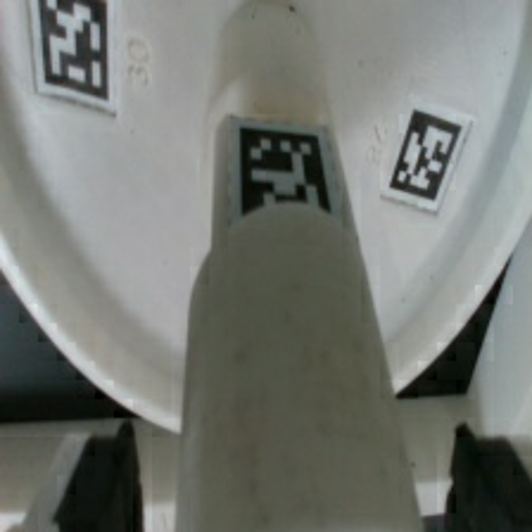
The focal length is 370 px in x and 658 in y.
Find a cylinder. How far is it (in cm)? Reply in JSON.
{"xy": [290, 423], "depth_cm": 5.7}
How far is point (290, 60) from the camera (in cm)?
11.5
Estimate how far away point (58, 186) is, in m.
0.141
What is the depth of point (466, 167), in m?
0.151
